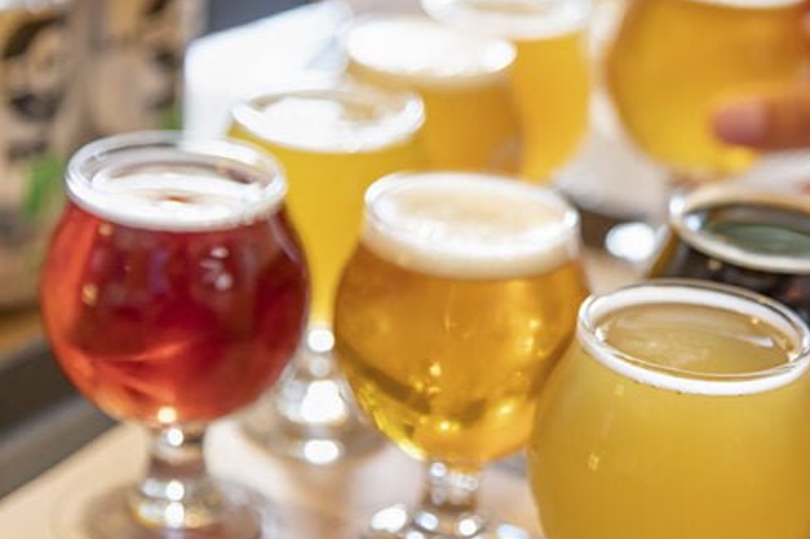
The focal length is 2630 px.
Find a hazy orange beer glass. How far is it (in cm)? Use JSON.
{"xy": [329, 234], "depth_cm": 78.6}
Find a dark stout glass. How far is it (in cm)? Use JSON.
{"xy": [792, 274], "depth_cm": 73.8}
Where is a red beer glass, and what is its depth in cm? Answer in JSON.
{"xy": [175, 322], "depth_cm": 68.0}
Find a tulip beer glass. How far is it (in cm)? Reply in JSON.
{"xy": [455, 362], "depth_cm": 68.8}
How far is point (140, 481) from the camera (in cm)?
74.2
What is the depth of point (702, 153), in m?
0.959
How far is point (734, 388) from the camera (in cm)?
64.4
